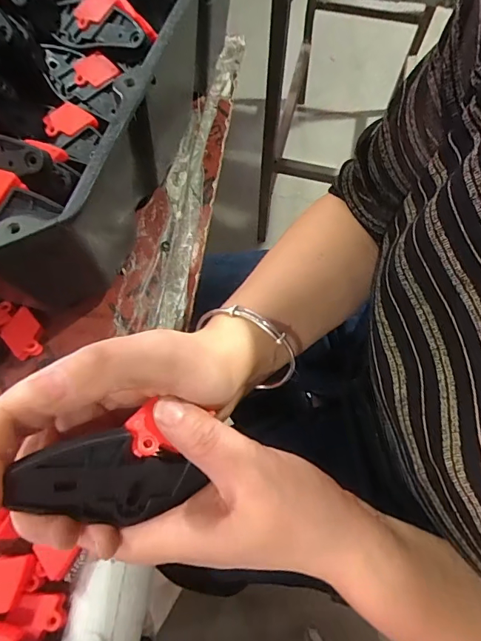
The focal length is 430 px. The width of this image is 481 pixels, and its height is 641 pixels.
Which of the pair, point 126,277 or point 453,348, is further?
point 126,277

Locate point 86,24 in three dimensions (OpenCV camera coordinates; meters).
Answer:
(-0.136, -0.261, 0.381)

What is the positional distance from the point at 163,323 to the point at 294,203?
3.342 feet

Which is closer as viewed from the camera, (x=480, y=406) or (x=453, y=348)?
(x=480, y=406)

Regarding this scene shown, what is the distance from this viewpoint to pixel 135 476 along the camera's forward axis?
20.1 cm

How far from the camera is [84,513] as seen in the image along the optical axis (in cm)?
19.0

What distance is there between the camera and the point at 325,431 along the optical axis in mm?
462

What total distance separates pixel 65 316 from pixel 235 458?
0.789ft

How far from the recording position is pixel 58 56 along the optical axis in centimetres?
38.9

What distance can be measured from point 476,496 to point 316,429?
0.890 feet

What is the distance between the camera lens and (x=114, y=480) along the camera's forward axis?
0.196m

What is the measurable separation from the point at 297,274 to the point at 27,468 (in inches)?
7.56

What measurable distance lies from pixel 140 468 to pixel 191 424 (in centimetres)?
3.2

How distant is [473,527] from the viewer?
0.200 m

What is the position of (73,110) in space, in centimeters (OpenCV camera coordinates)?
(-14.2, -17.9, 36.7)

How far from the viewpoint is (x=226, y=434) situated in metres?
0.199

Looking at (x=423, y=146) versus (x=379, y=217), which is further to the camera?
(x=379, y=217)

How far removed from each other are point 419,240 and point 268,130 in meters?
0.696

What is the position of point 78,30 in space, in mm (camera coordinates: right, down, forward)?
(-144, -258, 384)

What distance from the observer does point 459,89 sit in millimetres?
211

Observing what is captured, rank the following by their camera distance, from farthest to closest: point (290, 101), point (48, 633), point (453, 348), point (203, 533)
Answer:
point (290, 101) > point (48, 633) > point (453, 348) > point (203, 533)

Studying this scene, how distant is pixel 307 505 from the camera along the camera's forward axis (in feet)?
0.632

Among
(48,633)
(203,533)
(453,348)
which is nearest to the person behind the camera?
(203,533)
